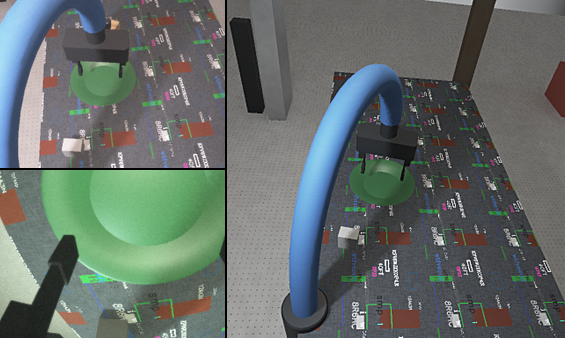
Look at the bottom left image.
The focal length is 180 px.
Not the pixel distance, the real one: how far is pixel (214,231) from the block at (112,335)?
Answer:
19.9cm.
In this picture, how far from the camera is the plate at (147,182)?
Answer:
13.8cm.
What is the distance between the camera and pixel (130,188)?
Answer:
14.4cm.
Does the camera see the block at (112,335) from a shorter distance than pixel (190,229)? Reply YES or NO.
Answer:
NO.
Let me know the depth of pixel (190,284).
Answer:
21.1cm.
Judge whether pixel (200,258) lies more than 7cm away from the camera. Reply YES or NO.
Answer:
YES.
